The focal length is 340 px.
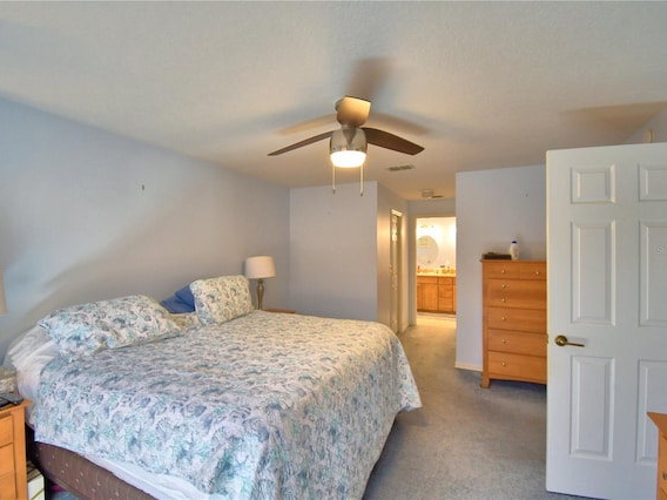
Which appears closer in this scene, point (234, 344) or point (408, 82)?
point (408, 82)

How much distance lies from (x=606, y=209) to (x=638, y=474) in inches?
57.3

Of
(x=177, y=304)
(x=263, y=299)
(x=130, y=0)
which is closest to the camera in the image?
(x=130, y=0)

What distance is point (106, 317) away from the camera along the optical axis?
2159 millimetres

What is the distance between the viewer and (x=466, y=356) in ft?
13.7

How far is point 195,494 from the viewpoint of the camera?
53.2 inches

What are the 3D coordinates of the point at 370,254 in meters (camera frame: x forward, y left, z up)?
(4.69, -0.50, -0.06)

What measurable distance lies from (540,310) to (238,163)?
3470 millimetres

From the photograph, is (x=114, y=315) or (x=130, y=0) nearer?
(x=130, y=0)

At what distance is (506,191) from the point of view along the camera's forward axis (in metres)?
4.01

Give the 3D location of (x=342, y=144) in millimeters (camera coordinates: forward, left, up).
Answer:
(1962, -48, 611)

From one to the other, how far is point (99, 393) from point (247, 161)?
253 cm

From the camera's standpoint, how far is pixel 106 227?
8.54 ft

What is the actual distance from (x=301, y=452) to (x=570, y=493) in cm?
171

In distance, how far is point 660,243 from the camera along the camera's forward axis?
6.06 feet

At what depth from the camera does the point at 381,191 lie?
4821 mm

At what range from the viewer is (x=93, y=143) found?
8.29 ft

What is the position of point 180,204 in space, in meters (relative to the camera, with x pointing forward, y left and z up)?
(3.25, 1.50, 0.44)

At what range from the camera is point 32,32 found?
1.41m

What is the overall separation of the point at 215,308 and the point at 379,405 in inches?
61.9

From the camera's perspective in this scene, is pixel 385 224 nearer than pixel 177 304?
No

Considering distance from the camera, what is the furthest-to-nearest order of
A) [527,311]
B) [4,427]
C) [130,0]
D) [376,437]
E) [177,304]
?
[527,311] → [177,304] → [376,437] → [4,427] → [130,0]

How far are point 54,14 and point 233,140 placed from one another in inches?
61.6
